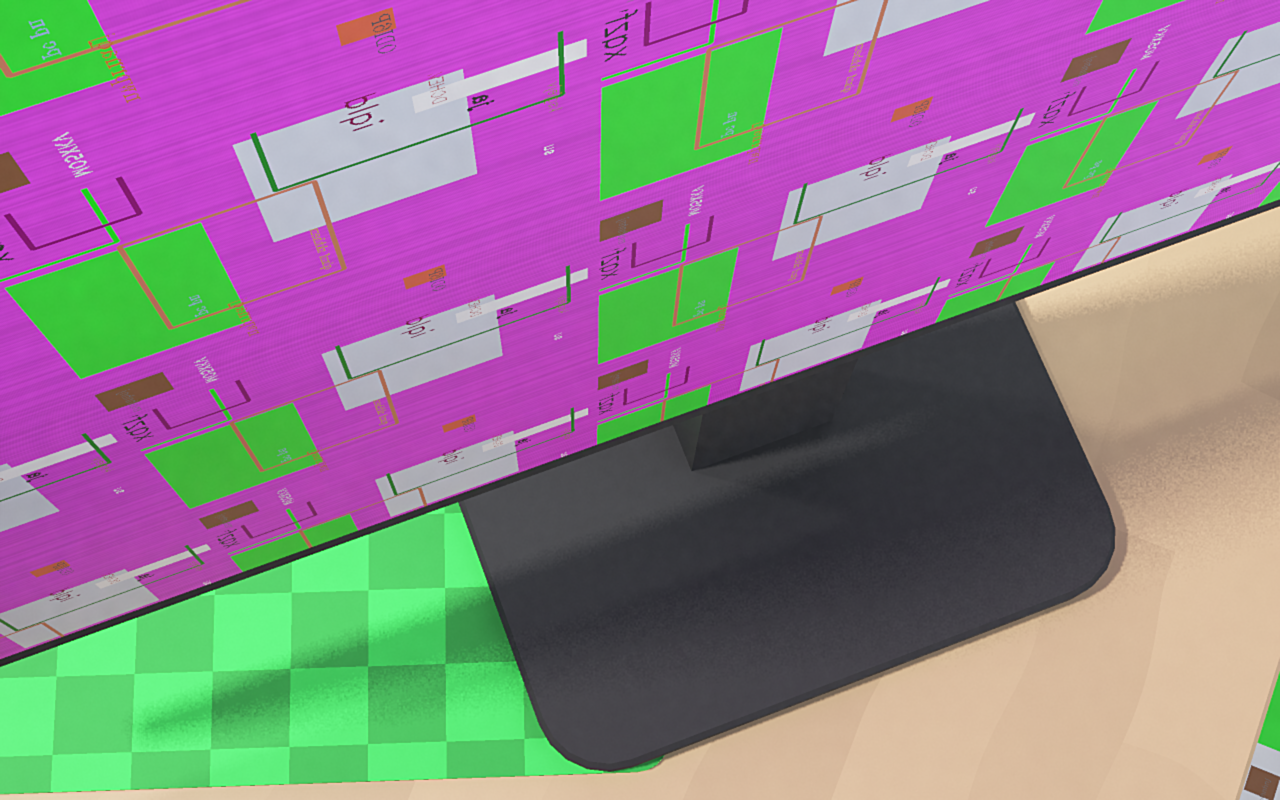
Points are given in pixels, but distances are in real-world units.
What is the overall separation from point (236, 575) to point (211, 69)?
29.9 centimetres

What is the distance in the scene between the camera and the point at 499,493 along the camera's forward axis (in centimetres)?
69.9

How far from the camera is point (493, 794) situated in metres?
0.681

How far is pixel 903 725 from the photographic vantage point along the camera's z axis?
0.691m

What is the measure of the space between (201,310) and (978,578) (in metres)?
0.388

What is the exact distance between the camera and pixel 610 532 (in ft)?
2.284

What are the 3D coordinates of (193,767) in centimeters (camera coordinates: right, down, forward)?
(-15.6, 12.8, 67.9)

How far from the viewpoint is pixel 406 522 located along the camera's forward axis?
706 millimetres

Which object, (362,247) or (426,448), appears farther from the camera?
(426,448)

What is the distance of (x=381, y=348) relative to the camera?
17.05 inches

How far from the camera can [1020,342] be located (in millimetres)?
721

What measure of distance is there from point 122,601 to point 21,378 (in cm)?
18.5

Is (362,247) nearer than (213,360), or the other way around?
(362,247)

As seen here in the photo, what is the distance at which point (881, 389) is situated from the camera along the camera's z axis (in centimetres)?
71.4

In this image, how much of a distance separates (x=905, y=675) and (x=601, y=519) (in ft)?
0.401

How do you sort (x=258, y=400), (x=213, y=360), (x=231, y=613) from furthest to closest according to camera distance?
(x=231, y=613) → (x=258, y=400) → (x=213, y=360)

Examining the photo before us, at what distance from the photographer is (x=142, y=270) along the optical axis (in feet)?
1.146

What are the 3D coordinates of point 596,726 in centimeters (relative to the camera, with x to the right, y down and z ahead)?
(-1.5, 11.3, 67.6)

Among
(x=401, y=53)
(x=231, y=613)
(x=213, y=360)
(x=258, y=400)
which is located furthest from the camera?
(x=231, y=613)

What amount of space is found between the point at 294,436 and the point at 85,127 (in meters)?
0.180

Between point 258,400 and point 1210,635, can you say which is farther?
point 1210,635

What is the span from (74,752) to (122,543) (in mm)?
212

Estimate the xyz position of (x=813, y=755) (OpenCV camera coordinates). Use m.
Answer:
(0.061, 0.126, 0.687)
